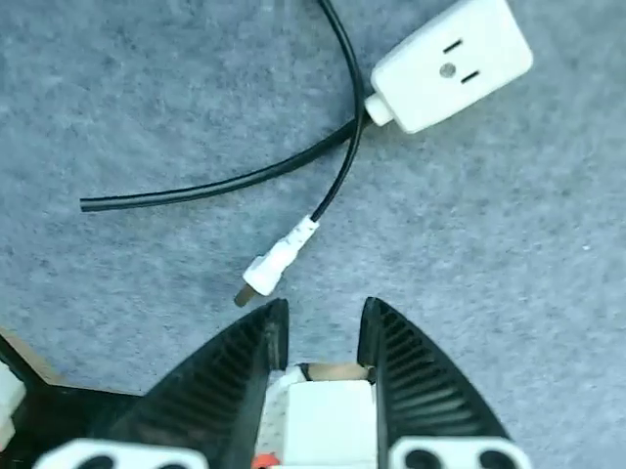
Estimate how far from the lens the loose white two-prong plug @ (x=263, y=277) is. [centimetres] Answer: Around 19 cm.
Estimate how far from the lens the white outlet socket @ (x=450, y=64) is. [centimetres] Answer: Around 15 cm.
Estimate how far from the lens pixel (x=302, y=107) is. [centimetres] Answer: Around 18 cm.
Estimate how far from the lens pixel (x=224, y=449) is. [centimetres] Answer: Around 8 cm.
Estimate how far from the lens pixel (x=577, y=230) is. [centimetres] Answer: Around 20 cm.
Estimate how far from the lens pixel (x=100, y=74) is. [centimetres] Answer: Around 17 cm.
